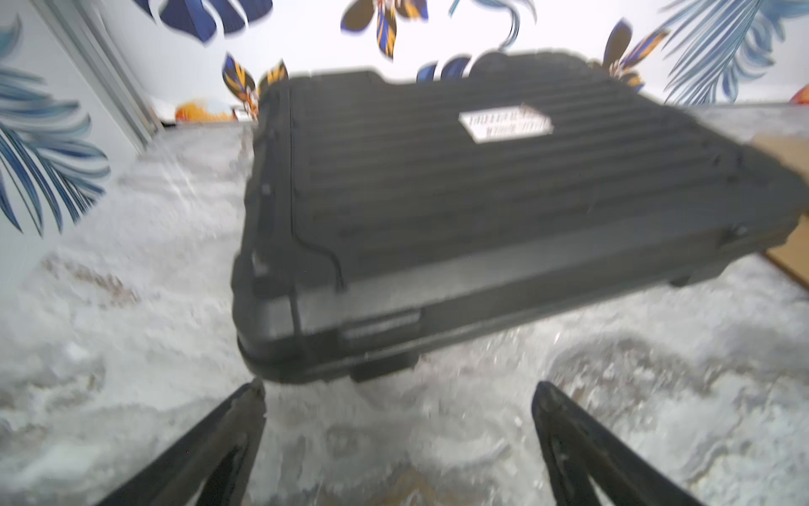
Q: What distance lies between the black case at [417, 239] and the tips of the gripper in cm? A rough figure will do.
A: About 7 cm
